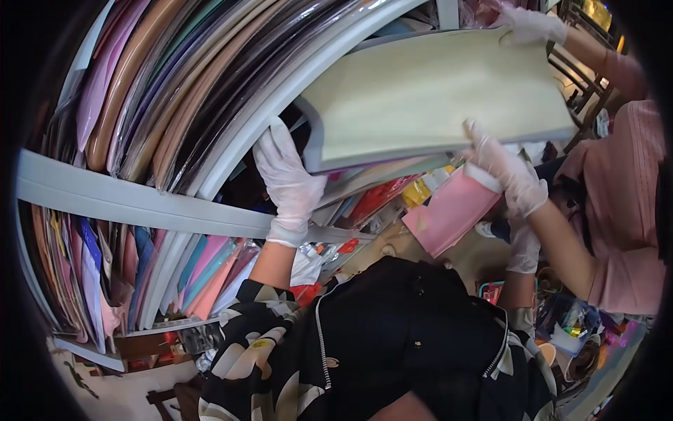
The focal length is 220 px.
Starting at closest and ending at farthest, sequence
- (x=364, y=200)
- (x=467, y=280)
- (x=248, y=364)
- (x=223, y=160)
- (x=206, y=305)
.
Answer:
1. (x=248, y=364)
2. (x=223, y=160)
3. (x=206, y=305)
4. (x=364, y=200)
5. (x=467, y=280)

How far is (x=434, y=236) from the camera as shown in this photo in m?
1.156

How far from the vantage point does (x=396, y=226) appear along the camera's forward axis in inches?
50.12

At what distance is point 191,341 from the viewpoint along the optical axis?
650 mm

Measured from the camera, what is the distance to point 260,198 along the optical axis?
476mm

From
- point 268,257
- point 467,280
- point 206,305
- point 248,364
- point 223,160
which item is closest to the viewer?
point 248,364

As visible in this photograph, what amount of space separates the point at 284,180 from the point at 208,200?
13.1cm

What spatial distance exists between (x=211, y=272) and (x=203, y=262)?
0.128ft

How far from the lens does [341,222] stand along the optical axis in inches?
33.98

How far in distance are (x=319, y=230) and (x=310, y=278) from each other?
0.931ft

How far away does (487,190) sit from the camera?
101.0 centimetres

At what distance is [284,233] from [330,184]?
0.168 m

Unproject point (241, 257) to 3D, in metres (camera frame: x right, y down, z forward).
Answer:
(-0.267, 0.132, 0.553)

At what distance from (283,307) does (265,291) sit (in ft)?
0.143

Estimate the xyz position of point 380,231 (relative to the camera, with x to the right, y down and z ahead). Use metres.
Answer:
(0.265, 0.127, 1.280)

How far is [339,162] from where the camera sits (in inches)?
13.45

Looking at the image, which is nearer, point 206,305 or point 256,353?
point 256,353

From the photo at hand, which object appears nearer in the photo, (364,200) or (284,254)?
(284,254)

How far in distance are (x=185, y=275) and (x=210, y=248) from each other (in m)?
0.133

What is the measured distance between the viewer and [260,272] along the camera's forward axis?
1.098 ft

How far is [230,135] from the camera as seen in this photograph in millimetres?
249

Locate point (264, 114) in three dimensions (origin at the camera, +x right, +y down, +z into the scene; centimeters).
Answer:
(-9.9, -13.0, 26.1)
